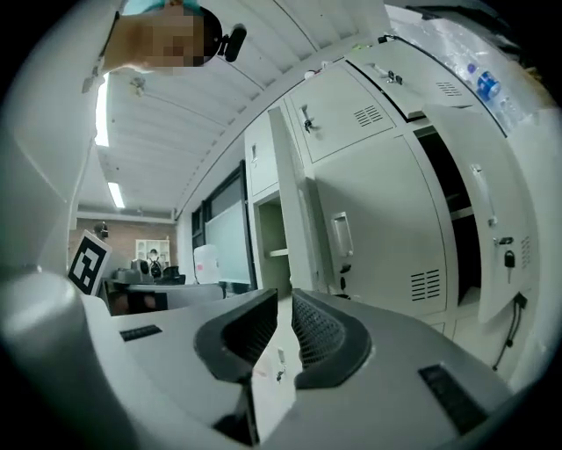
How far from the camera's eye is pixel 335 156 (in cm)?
32.9

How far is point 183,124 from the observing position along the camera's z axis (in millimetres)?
1258

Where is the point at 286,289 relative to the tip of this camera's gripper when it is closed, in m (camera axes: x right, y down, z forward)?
(0.031, 0.244, 0.462)

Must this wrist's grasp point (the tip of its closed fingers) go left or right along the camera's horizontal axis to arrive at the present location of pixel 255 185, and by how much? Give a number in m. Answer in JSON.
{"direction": "left", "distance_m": 0.105}

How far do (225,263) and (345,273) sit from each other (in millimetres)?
2275

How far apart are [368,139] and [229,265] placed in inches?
90.65

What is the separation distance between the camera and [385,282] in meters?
0.234

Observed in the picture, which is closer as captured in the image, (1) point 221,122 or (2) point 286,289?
(2) point 286,289

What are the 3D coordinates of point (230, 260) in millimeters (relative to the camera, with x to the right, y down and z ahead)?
(-839, 598, 2068)

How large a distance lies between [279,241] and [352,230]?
36.8cm

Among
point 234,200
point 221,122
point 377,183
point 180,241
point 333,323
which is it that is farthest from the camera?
point 180,241

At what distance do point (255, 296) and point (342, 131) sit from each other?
436mm

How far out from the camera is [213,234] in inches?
97.76

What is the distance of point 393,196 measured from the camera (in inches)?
9.30

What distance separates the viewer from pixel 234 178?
2172 mm

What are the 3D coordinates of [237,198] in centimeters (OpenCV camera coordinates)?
(-71.8, -42.7, 209.1)

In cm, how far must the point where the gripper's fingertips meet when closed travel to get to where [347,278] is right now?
26.0

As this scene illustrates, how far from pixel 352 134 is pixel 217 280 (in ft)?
5.198

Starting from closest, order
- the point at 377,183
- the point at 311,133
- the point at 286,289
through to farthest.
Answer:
the point at 377,183
the point at 311,133
the point at 286,289

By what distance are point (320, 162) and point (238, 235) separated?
1786mm

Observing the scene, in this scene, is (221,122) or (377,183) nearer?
(377,183)

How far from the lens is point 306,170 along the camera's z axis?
38.6 cm

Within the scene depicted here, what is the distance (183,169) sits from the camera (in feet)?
6.741

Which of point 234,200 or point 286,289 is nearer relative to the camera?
point 286,289

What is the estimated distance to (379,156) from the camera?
25.5 cm

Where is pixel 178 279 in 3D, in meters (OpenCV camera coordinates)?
(-1.435, 0.778, 1.504)

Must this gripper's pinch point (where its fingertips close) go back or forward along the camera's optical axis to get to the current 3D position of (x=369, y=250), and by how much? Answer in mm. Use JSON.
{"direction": "forward", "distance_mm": 157}
